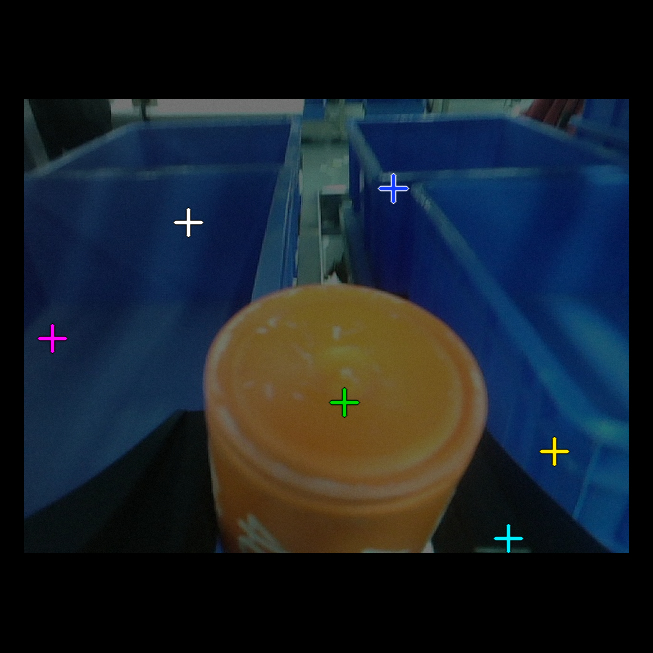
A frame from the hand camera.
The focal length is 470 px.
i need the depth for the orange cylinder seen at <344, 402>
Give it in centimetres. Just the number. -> 7.9
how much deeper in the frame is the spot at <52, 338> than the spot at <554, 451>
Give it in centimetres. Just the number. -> 30.3
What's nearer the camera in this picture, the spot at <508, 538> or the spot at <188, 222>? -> spot at <508, 538>
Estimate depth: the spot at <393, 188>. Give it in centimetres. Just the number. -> 53.6
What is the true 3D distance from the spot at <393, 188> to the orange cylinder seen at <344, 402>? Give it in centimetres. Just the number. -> 48.8
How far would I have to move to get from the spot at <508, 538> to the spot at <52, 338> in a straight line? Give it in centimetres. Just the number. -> 56.4
